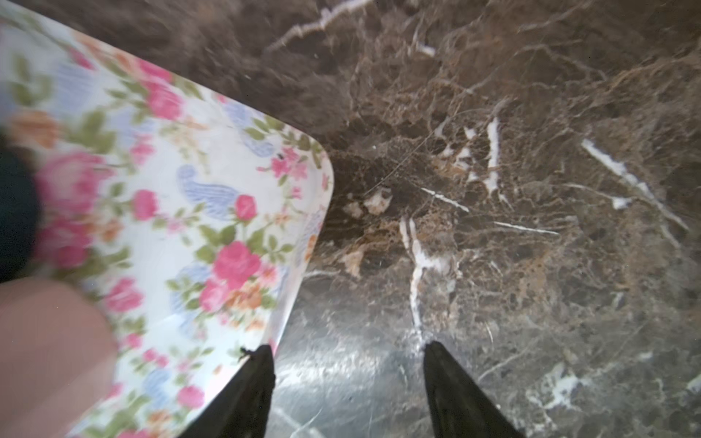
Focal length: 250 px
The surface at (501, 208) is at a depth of 144 millimetres.
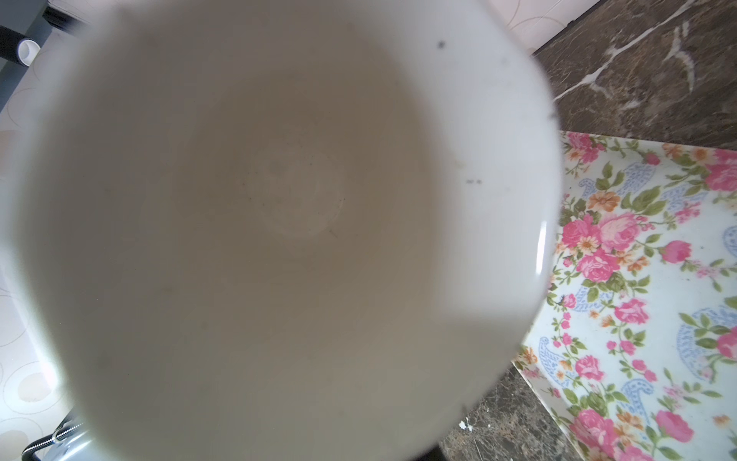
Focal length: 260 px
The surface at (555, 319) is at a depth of 245 millimetres.
